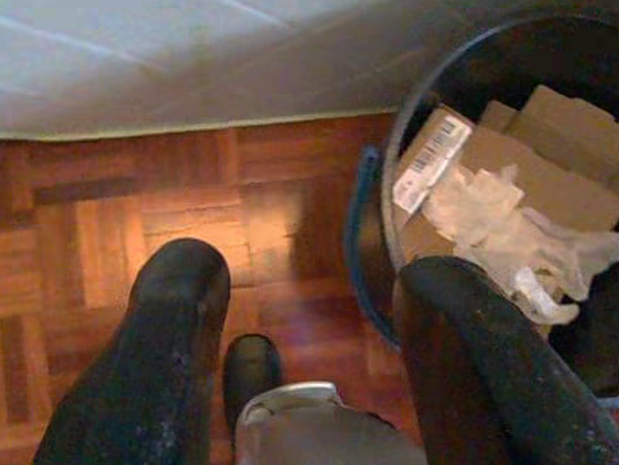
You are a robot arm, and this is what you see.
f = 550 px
(1) Tell me the distance from the viewpoint to the wood floor at x=3, y=261. No need to be exact.
Solution: 0.60 meters
(2) depth of the point at x=289, y=233
No need to be exact.
Solution: 0.64 meters
(3) Quick one: depth of the point at x=210, y=256? No need to be exact.
Solution: 0.10 meters
(4) Does the camera see the point at x=256, y=77 from a shorter distance than the point at x=77, y=388? Return a boolean.
Solution: false
(5) How far does the point at x=535, y=221 lie from the point of view of this shot? No need to be exact.
Solution: 0.51 meters
(6) How much distance lies between the point at x=289, y=233 and the wood floor at x=3, y=261, point to point? No need to be exact.
Solution: 0.33 meters
(7) Say which is more distant from the camera: the point at x=411, y=300 or the point at x=120, y=422.
Solution: the point at x=411, y=300
